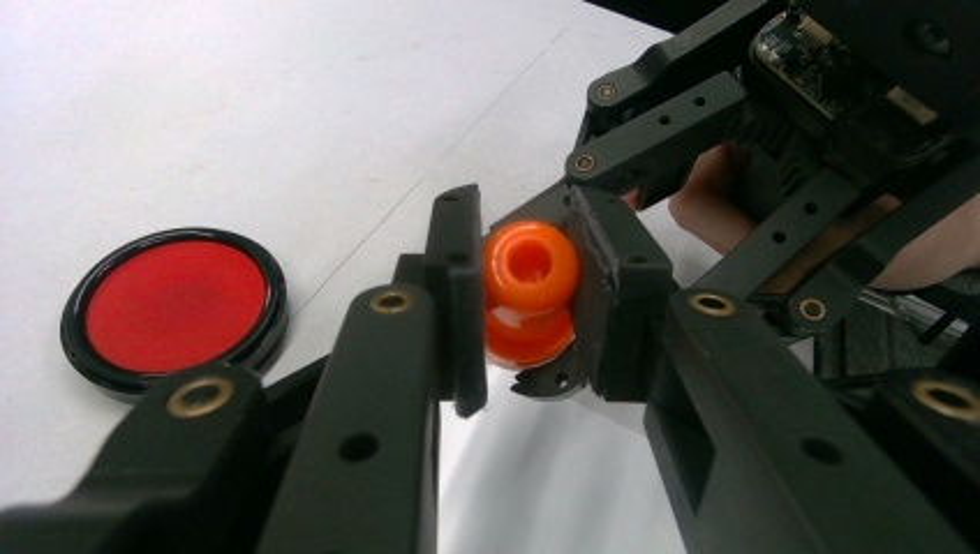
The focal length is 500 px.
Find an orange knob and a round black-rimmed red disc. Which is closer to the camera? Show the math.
Orange knob: pixel (528, 252), depth ~ 10.1 cm
Round black-rimmed red disc: pixel (174, 308), depth ~ 16.9 cm
Compare the depths: 10.1 < 16.9
Closer: orange knob
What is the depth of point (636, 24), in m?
0.413
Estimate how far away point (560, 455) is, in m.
0.172
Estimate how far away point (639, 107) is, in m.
0.139
